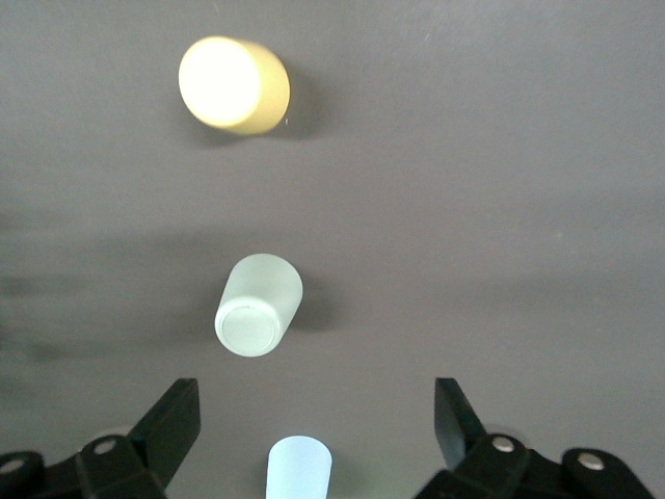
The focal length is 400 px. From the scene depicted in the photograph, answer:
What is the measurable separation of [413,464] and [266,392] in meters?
0.20

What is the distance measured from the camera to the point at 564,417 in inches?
18.34

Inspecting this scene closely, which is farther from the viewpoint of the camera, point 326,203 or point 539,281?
point 539,281

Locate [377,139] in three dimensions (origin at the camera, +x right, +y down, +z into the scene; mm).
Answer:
(38, -101, 364)

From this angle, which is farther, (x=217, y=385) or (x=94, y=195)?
(x=217, y=385)

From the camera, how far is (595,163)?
37.2cm

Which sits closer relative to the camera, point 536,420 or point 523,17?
point 523,17

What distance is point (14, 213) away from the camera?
15.01 inches

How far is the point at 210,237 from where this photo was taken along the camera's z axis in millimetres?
392

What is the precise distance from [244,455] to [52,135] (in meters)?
0.40

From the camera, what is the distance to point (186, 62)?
267 mm

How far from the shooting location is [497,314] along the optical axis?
0.42 metres

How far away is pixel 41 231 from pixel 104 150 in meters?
0.11

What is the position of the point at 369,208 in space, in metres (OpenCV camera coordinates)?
(0.032, -0.041, 0.384)

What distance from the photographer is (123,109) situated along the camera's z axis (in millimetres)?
353

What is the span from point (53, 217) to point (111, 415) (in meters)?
0.23

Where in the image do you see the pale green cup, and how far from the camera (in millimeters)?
(258, 305), 315 millimeters

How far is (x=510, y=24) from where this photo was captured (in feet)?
1.10

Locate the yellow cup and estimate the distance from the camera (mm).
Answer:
(231, 86), 271 mm
